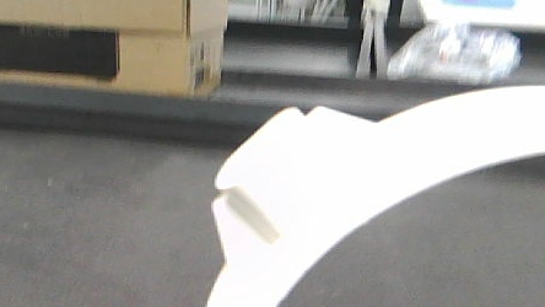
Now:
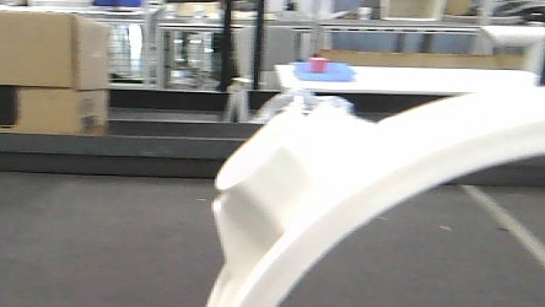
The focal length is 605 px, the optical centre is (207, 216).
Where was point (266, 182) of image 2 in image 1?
moved
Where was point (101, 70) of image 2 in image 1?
[217, 8]
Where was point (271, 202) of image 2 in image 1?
moved
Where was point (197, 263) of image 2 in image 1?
[350, 296]
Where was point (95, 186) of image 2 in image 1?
[208, 159]
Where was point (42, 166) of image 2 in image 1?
[145, 129]
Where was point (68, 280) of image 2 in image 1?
out of view
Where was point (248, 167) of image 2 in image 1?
moved
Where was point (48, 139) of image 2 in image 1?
[153, 97]
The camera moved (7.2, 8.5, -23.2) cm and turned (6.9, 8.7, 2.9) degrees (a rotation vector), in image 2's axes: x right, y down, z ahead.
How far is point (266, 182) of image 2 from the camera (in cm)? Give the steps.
Match in image 1: it moved, so can't triangulate
Depth by eye ≈ 9.5 cm
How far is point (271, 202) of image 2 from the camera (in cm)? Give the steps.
Match in image 1: it moved, so can't triangulate
Depth by eye ≈ 9.4 cm
